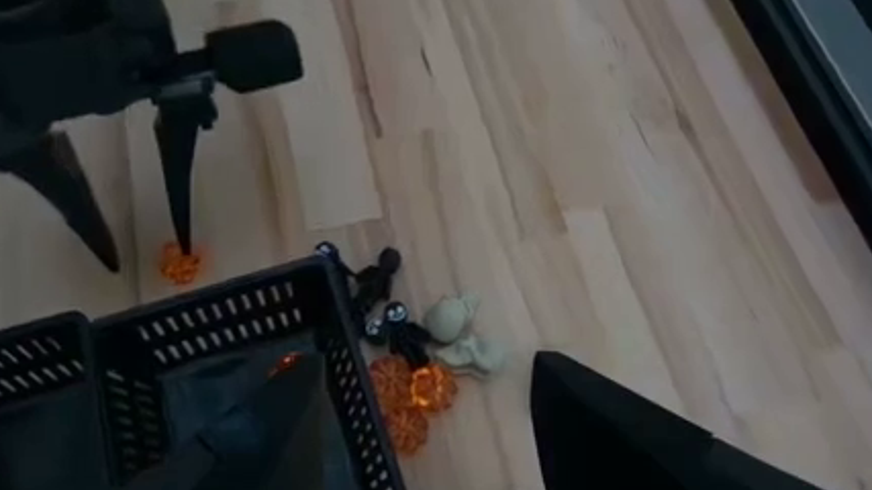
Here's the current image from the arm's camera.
1. Which way should the camera pan to bring the orange pumpkin trinket to the centre of the view, right or left?
1: right 2: left
2
2. From the point of view of a person staring straight into this camera, is the orange pumpkin trinket toward their right or left?
1: left 2: right
2
